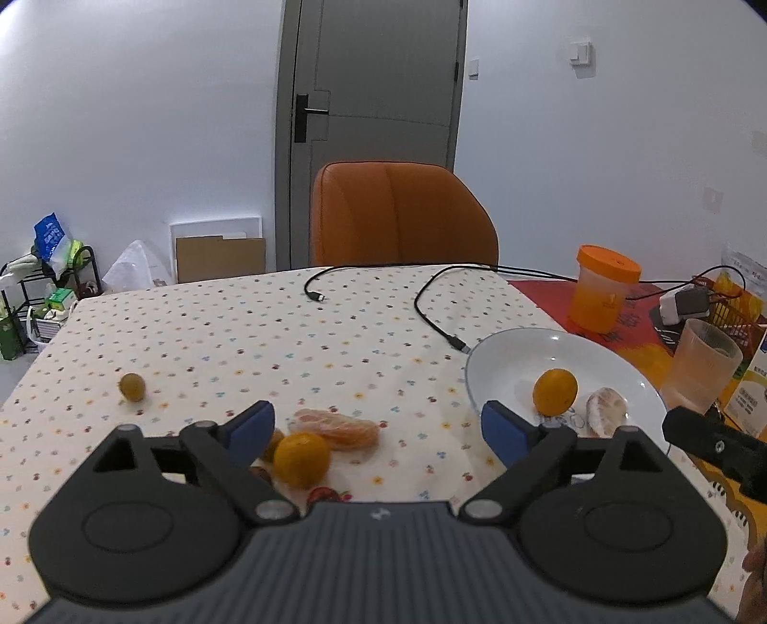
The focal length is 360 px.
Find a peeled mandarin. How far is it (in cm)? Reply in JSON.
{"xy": [338, 428], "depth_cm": 24.8}
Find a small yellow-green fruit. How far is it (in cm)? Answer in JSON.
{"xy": [132, 385], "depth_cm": 26.0}
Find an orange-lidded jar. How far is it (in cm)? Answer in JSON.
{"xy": [604, 295], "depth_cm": 42.0}
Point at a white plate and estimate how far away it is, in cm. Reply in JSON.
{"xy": [508, 365], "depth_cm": 33.3}
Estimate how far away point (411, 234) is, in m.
0.76
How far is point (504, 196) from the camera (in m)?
1.34
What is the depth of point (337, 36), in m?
1.23
